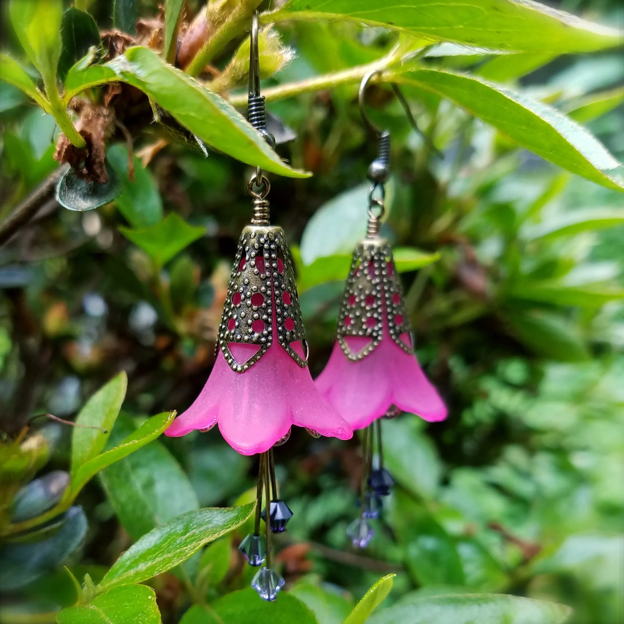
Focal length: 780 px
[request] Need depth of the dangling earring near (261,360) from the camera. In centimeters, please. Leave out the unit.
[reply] 8.4
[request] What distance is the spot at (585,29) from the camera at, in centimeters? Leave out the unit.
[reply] 7.0
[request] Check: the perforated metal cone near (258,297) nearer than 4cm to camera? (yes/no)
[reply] No
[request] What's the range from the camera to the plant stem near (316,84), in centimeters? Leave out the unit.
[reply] 9.0
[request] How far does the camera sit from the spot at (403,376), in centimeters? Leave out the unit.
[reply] 9.7
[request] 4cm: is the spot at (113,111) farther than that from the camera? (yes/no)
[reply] Yes
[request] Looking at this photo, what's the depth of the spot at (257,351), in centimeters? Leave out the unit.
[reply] 8.4
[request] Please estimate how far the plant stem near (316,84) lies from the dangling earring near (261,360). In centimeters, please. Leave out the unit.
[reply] 3.3
